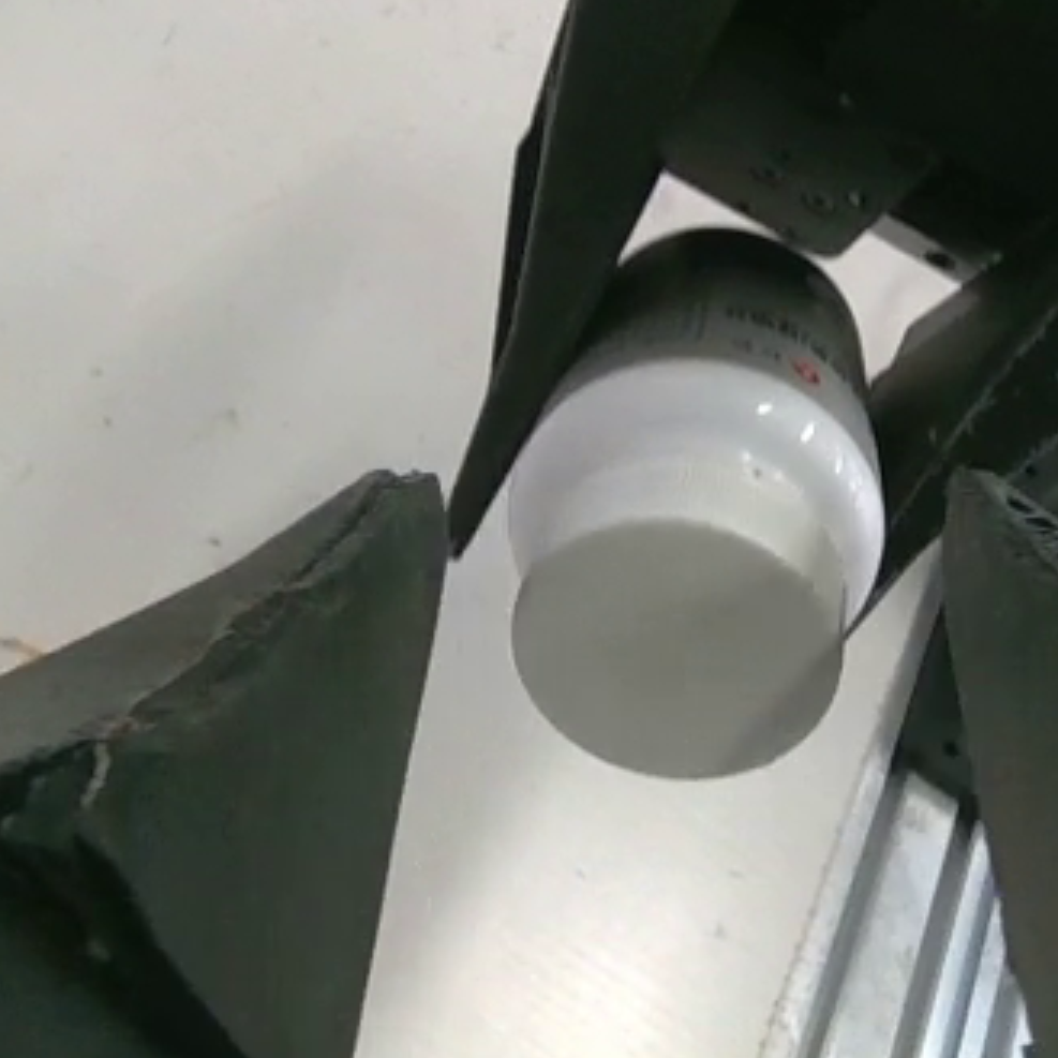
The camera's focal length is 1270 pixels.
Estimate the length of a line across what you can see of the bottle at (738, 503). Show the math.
Real size ≈ 4.9 cm
Endpoints: (509, 503), (882, 503)
Apparent size = 882 − 509 = 373 px
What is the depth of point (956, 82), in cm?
17.0
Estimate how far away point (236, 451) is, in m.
0.382
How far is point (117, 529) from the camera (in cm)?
35.4
